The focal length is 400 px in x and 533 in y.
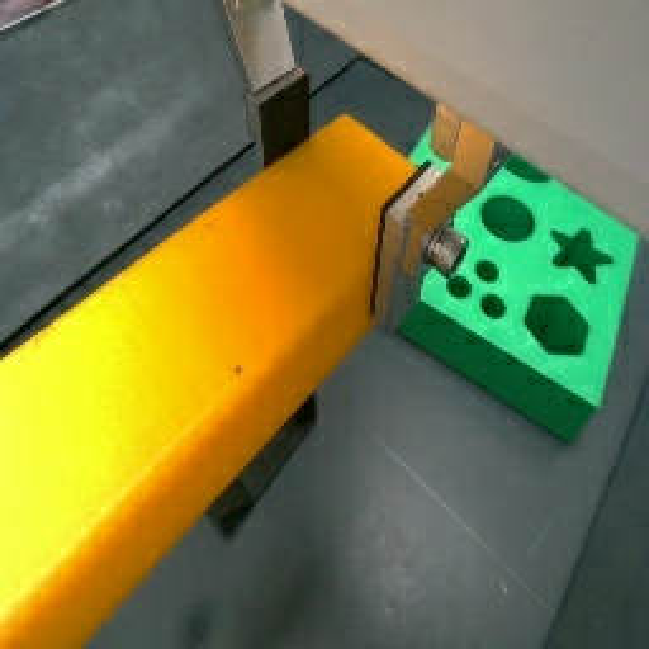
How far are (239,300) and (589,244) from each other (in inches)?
15.42

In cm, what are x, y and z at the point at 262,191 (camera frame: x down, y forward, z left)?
(-3.6, 14.3, 2.0)

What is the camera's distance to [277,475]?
1.107ft

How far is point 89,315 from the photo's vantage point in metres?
0.12

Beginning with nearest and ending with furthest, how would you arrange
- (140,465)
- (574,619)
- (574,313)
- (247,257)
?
(140,465), (247,257), (574,619), (574,313)

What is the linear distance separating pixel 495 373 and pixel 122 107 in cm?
47.2

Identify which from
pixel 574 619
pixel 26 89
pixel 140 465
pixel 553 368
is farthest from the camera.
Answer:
pixel 26 89

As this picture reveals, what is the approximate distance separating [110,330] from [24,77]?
1.514 ft

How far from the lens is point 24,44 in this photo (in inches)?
17.09

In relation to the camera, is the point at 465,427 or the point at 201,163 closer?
the point at 465,427

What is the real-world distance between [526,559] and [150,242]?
1.492ft

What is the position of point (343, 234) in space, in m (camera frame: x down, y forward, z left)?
(-0.023, 0.134, -0.009)

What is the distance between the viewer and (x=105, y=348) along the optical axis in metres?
0.11

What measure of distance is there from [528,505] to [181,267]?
31.1 centimetres

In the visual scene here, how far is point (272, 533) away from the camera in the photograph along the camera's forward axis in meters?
0.32

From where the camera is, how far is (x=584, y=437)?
1.114 feet

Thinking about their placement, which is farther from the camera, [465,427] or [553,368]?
[465,427]

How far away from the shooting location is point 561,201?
1.324ft

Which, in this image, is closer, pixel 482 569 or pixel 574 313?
pixel 482 569

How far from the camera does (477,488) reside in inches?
12.77

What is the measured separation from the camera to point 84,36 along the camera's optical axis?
0.46 metres

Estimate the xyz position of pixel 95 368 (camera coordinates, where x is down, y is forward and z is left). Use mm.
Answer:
(9, 109, 61)

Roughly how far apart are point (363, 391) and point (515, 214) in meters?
0.22
